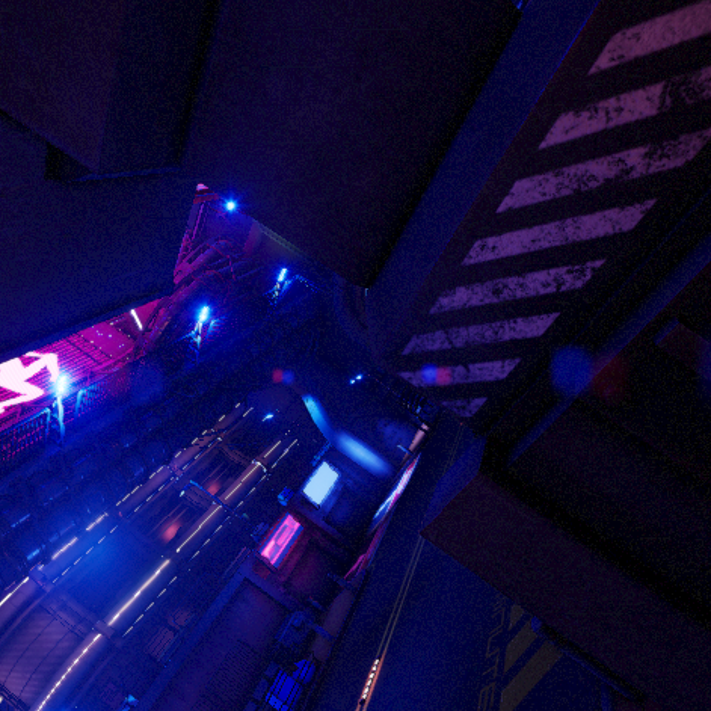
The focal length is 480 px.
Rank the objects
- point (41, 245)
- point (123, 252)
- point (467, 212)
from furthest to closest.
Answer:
point (123, 252)
point (41, 245)
point (467, 212)

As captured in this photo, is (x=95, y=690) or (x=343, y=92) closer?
(x=343, y=92)

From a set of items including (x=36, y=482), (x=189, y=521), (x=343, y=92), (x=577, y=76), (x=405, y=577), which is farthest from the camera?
(x=189, y=521)

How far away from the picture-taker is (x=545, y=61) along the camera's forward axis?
2.59 m

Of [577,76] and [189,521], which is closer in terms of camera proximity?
[577,76]

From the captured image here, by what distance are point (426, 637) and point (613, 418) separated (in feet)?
31.0

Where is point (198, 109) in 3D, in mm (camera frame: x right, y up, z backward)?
(-1201, 1870, -3759)

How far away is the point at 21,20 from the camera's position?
3.55 metres

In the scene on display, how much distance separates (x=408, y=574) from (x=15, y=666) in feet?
71.8

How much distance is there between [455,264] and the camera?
10.1 feet

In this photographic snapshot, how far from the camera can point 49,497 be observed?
16977mm

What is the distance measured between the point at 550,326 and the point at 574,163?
0.92 metres

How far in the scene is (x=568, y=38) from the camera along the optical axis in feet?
8.17

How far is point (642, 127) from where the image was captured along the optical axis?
249 cm

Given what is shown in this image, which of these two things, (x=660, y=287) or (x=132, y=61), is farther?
(x=132, y=61)

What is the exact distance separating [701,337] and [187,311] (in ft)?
101

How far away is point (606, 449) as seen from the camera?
279 centimetres

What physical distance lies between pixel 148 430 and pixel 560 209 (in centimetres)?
2159

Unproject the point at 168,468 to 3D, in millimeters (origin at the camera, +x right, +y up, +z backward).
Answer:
(-12785, -7782, -32476)

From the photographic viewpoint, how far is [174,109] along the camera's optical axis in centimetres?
374

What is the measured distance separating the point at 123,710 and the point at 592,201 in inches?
938

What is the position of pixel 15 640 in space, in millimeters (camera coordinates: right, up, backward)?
(-16845, -14176, -23109)

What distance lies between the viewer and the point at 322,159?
11.7 feet
